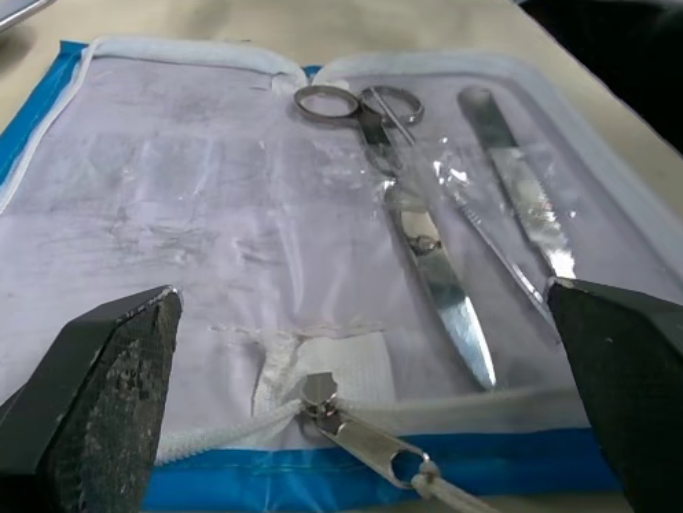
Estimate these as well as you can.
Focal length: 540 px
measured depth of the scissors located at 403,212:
0.148 meters
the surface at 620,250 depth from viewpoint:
0.148 meters
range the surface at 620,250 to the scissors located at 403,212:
0.059 meters
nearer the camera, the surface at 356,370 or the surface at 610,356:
The surface at 610,356
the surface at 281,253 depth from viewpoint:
0.135 meters
